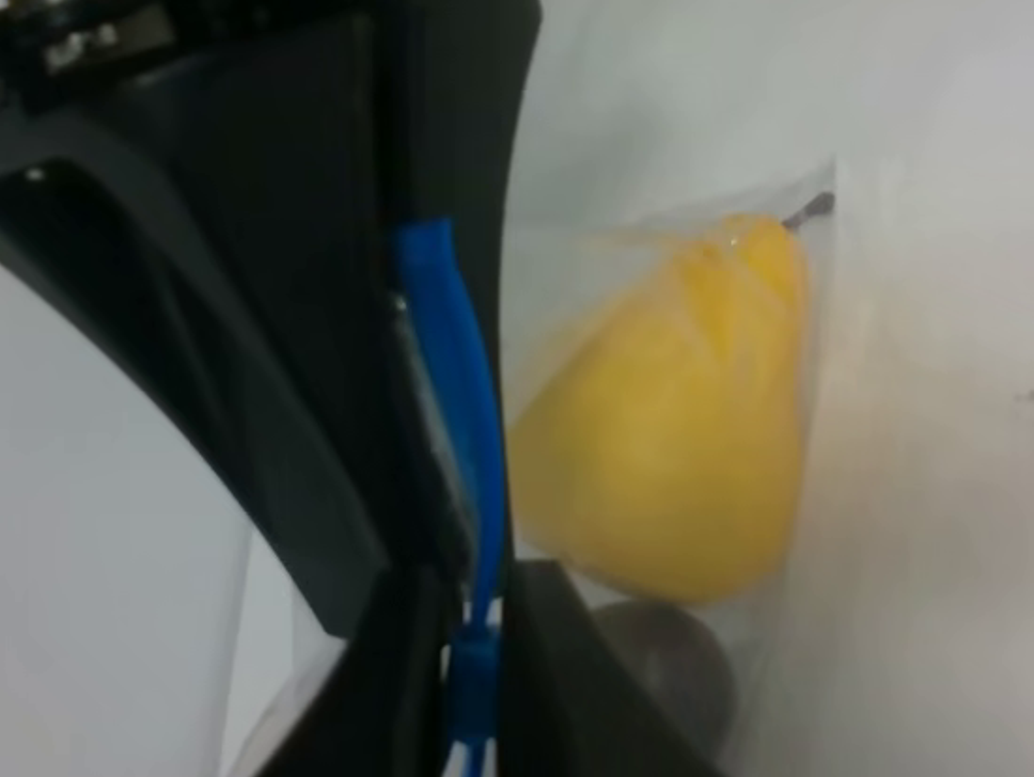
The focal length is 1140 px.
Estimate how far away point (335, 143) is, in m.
0.105
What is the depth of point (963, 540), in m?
0.244
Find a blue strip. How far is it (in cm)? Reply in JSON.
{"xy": [452, 380], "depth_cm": 11.8}
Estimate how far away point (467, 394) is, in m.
0.118
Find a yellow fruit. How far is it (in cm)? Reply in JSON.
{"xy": [677, 418], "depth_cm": 22.8}
